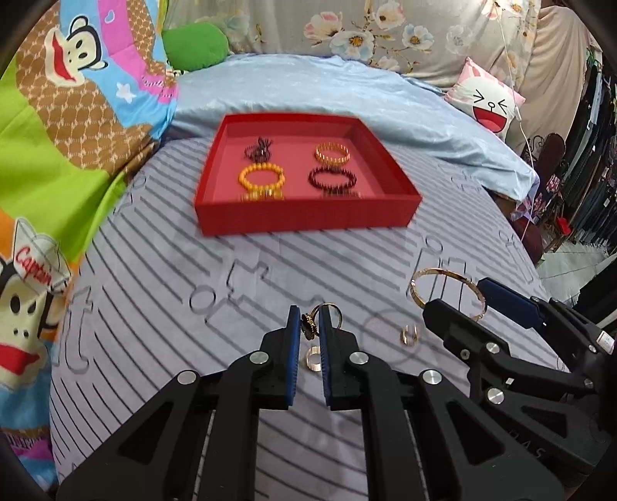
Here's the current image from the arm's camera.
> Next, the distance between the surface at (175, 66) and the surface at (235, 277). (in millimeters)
Around 975 millimeters
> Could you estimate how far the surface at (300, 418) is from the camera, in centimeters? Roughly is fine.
Around 14 centimeters
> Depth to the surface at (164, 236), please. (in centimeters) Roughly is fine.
Around 23 centimeters
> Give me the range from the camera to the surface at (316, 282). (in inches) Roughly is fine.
Around 9 inches
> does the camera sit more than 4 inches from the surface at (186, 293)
Yes
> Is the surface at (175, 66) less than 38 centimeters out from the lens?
No
